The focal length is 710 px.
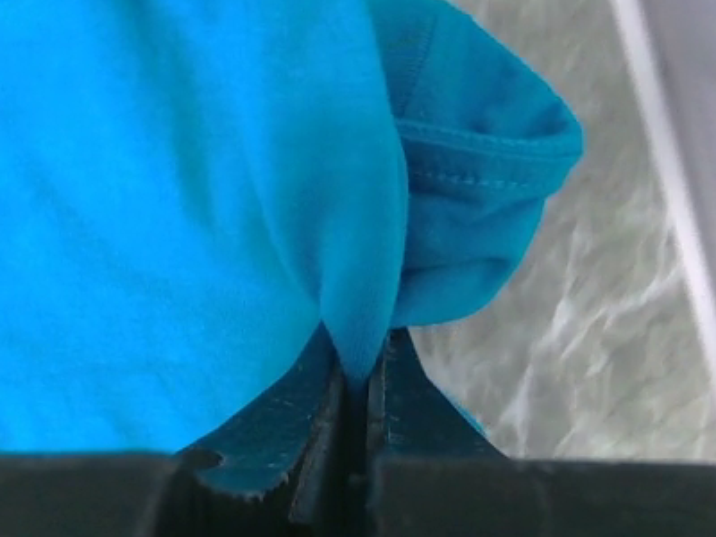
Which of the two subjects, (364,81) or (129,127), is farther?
(129,127)

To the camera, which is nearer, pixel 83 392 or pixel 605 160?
pixel 83 392

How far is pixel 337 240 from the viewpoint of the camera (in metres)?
0.129

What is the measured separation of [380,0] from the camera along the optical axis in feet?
0.434

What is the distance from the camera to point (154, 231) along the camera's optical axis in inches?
5.96

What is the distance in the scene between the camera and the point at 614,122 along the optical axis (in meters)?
0.189

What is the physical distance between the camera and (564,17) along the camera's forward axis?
0.180 meters

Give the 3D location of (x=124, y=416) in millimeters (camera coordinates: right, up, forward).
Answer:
(-54, -34, 167)

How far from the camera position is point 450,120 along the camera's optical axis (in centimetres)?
13.2

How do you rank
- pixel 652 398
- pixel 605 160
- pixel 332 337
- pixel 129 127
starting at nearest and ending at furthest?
1. pixel 332 337
2. pixel 129 127
3. pixel 605 160
4. pixel 652 398

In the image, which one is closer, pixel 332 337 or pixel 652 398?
pixel 332 337

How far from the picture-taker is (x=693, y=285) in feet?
0.679

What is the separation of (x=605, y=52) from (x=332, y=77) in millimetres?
95

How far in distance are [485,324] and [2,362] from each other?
0.401 ft

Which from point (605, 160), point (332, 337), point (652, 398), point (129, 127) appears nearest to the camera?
point (332, 337)

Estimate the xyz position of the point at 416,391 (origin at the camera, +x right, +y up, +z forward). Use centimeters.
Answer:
(0.8, -1.7, 9.8)

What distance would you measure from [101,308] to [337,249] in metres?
0.061

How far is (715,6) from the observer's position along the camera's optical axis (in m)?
0.174

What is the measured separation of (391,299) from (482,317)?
0.078 metres

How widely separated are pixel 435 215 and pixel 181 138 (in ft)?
0.179

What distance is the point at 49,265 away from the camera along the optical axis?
15.7cm

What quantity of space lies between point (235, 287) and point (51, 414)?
0.058 metres

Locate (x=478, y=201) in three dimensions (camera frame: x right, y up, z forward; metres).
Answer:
(0.023, 0.013, 0.135)
